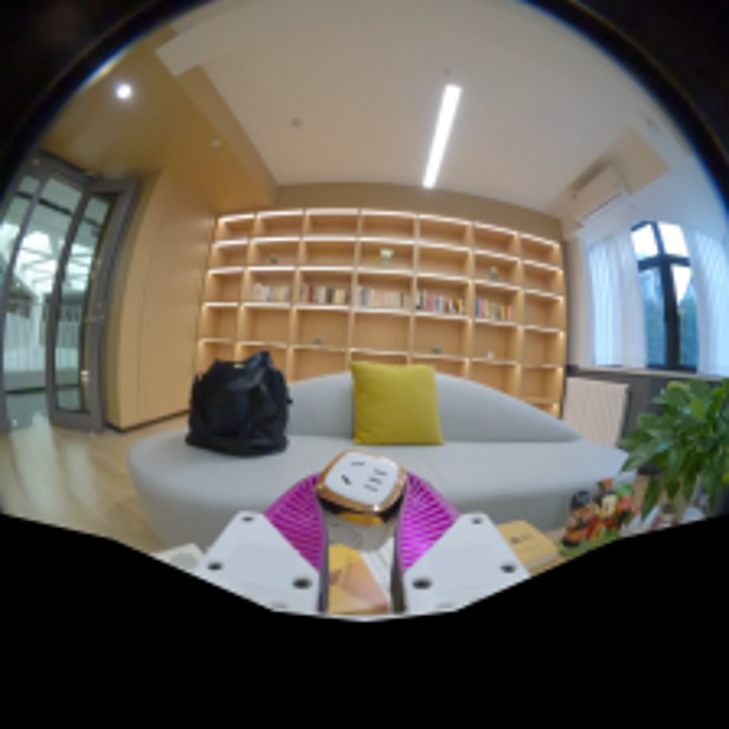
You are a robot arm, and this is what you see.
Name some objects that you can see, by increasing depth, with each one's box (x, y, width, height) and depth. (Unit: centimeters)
1. book: [329, 543, 62, 72], 28.9 cm
2. colorful figurine: [563, 491, 29, 56], 32.8 cm
3. book: [498, 521, 62, 49], 33.6 cm
4. black bag: [186, 351, 104, 105], 81.3 cm
5. gray sofa: [130, 371, 495, 179], 103.0 cm
6. yellow pillow: [351, 361, 92, 85], 118.9 cm
7. wooden bookshelf: [195, 208, 371, 209], 270.8 cm

